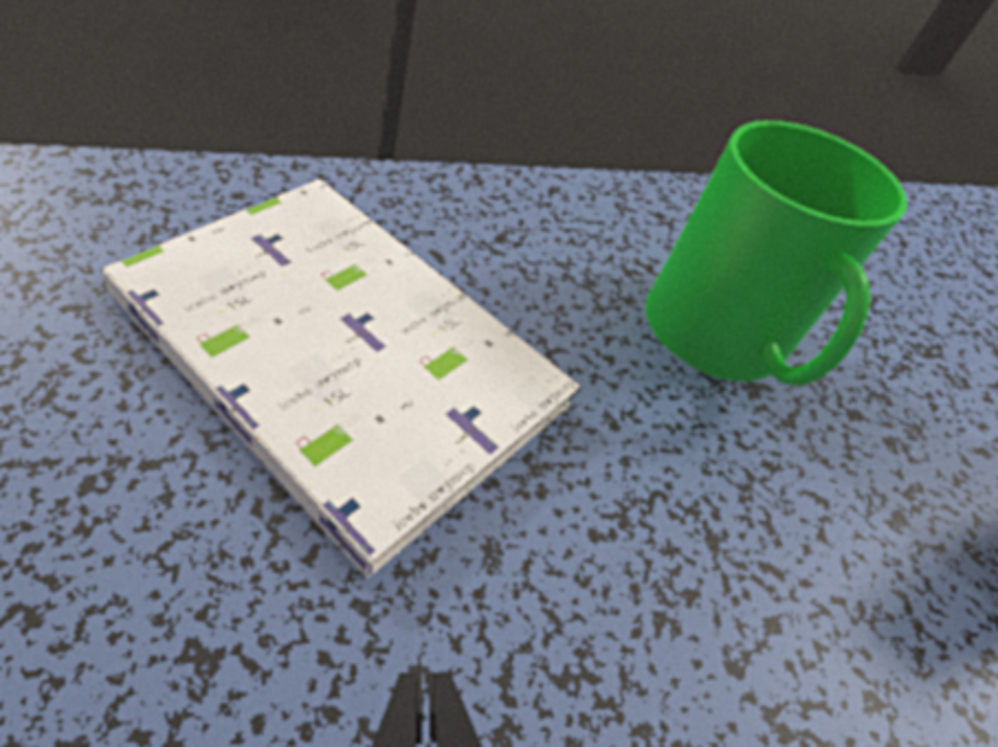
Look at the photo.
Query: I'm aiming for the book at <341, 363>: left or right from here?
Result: Pretty sure it's left.
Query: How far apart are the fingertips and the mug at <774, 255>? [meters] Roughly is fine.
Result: Roughly 0.29 meters.
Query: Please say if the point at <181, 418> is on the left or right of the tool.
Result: Left, I think.
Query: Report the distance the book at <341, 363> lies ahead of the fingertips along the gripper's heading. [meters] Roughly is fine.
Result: Approximately 0.21 meters.
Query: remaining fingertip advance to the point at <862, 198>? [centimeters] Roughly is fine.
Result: 24 centimeters in the pointing direction.
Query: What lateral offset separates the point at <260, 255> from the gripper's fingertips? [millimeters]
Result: I'd say 88 millimeters to the left.
